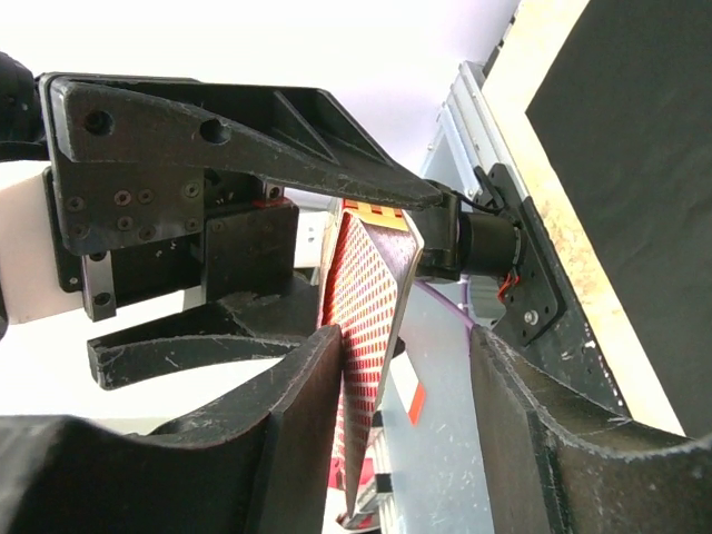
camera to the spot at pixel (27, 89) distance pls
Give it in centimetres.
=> It's about 21.9cm away.
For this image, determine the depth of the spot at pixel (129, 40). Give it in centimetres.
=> 60.2cm, roughly.
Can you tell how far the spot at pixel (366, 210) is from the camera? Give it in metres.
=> Its depth is about 0.166m.
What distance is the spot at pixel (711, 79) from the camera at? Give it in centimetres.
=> Depth: 28.6cm.
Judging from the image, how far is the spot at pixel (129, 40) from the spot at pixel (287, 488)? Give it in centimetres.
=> Best guess: 65.5cm.
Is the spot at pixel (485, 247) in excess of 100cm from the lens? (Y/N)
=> N
